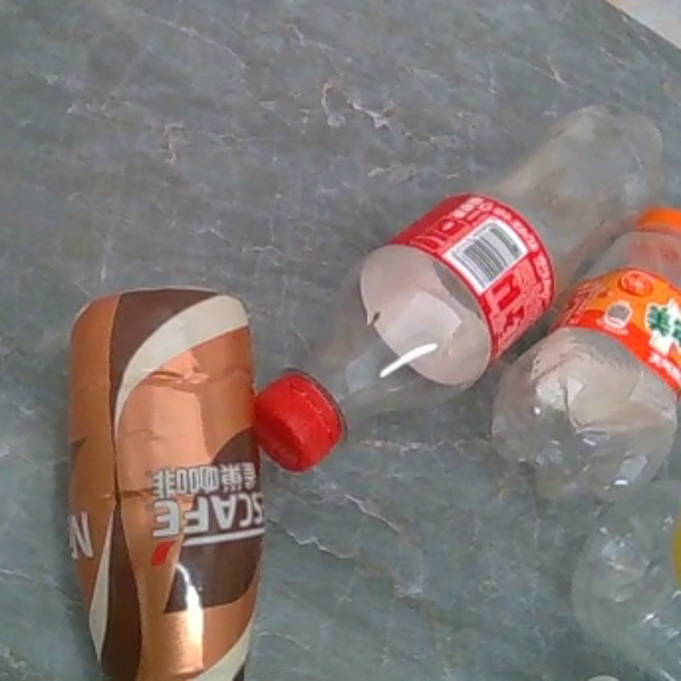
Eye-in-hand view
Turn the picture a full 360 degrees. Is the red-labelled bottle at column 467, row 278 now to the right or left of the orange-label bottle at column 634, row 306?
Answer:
left
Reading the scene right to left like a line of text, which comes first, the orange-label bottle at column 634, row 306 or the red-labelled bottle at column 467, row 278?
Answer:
the orange-label bottle
